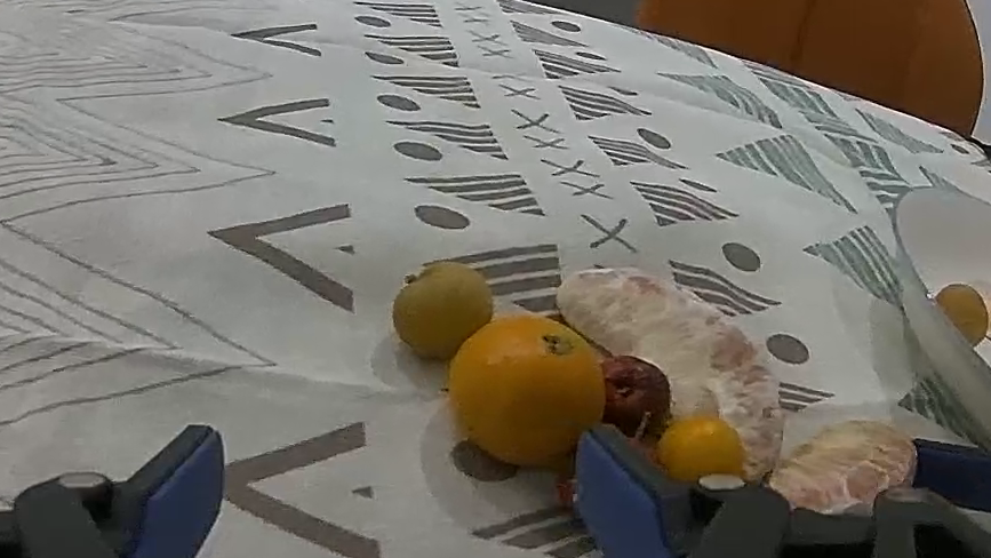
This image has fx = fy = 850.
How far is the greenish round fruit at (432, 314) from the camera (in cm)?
23.1
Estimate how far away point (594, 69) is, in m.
0.441
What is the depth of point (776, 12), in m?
0.789
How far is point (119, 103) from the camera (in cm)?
30.8
